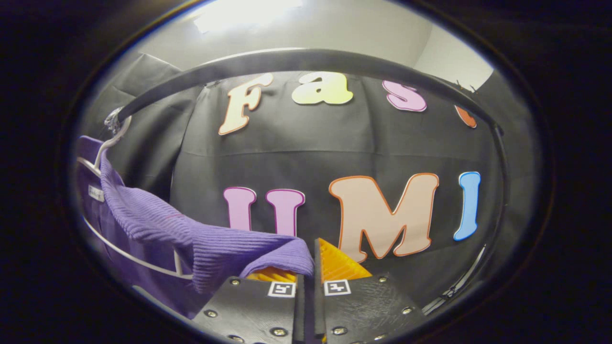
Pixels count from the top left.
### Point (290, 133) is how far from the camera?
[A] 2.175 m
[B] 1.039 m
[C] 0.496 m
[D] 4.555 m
C

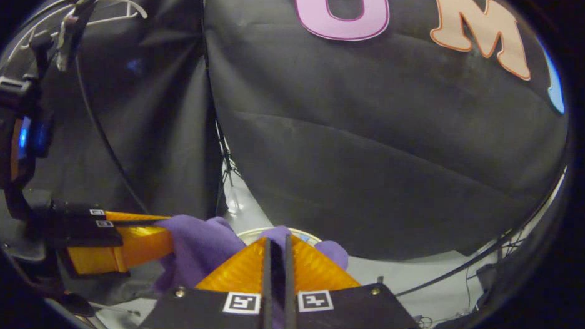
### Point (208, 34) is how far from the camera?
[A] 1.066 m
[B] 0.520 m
B

